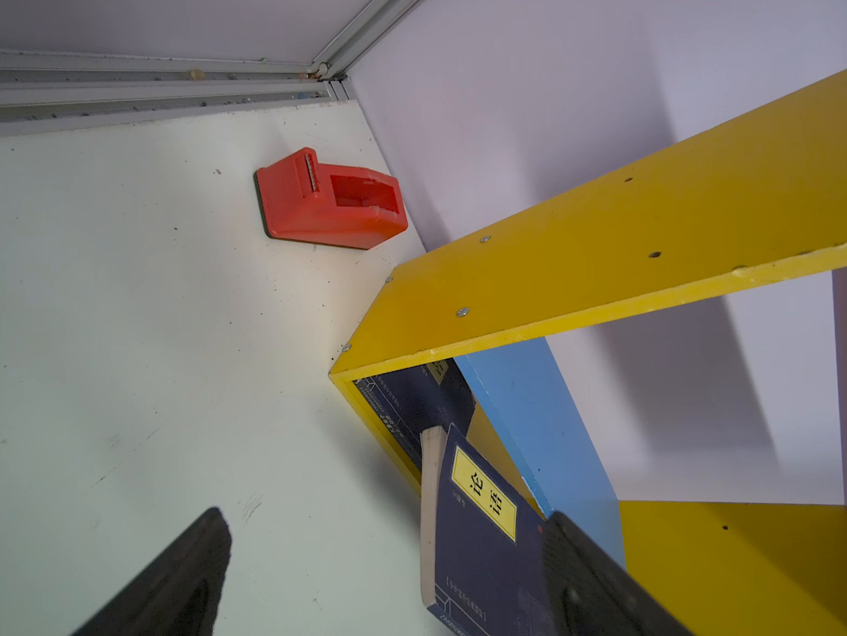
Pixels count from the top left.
Prompt: If a box is put right beside the dark navy book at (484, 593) on its left-hand side in the picture, is it horizontally closer to the red tape dispenser than the dark navy book is?
Response: Yes

Prompt: If the arm on the image's right takes whichever of the two is further right, which does it take, the dark navy book or the red tape dispenser?
Response: The dark navy book

